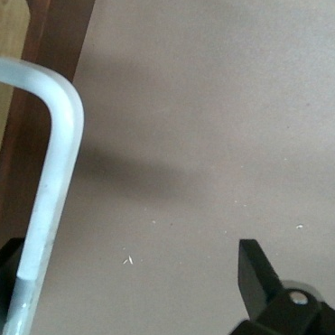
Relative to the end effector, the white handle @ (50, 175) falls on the left.
